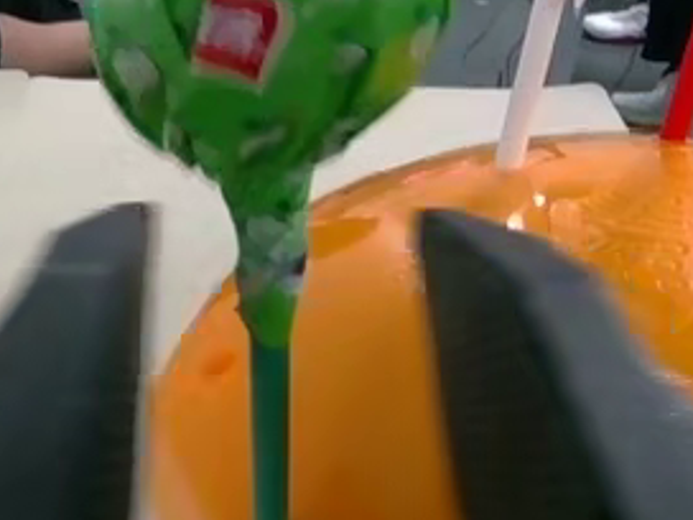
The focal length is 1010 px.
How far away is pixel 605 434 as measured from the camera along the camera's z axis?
2.62 inches

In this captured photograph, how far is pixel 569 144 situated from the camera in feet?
0.565

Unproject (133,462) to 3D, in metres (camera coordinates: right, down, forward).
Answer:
(-0.016, 0.015, 0.075)

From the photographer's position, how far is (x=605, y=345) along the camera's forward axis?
7.4 cm

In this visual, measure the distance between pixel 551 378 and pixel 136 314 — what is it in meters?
0.031

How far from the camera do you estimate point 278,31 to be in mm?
81

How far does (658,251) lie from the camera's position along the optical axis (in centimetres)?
14.4

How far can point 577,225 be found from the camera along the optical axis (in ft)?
0.492

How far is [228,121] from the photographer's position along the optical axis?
0.279 ft

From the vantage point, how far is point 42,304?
0.251ft

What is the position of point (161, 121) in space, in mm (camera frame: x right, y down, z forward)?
(-16, -12, 87)

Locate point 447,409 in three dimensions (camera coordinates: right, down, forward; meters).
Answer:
(0.008, 0.013, 0.092)

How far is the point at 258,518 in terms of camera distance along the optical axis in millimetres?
109
